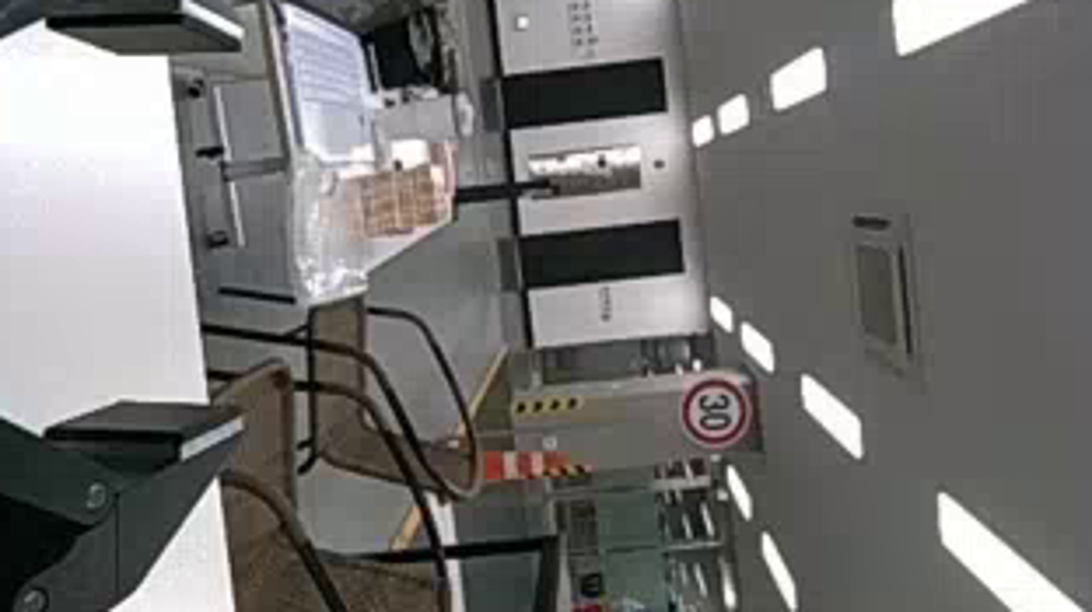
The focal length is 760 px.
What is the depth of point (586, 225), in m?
9.296
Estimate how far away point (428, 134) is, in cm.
158.0
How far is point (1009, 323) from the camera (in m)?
2.996
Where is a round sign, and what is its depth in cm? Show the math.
Location: (719, 407)
Opposite edges: (717, 379), (717, 449)
Size in pixels = 449 - 379 = 70 px
Physical size ≈ 45.4 cm
Depth = focal length * physical size / size in pixels = 760 * 45.4 / 70 = 492.9 cm
